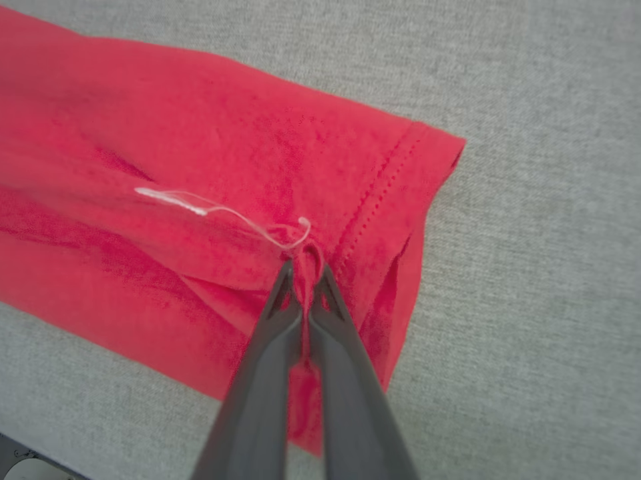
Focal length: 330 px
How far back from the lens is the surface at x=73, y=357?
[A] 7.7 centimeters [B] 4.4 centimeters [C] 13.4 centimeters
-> [C]
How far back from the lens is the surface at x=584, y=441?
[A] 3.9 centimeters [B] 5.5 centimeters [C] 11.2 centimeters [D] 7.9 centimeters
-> [C]
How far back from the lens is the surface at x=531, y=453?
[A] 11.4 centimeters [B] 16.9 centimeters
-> [A]
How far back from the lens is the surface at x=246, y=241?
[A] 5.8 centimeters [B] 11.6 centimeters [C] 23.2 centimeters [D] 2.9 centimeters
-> [B]
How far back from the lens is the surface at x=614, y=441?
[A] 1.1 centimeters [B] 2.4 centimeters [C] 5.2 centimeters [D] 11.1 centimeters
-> [D]
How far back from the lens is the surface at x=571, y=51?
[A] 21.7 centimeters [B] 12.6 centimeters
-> [B]
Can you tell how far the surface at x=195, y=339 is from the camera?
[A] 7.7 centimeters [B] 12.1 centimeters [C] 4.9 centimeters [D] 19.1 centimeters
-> [B]
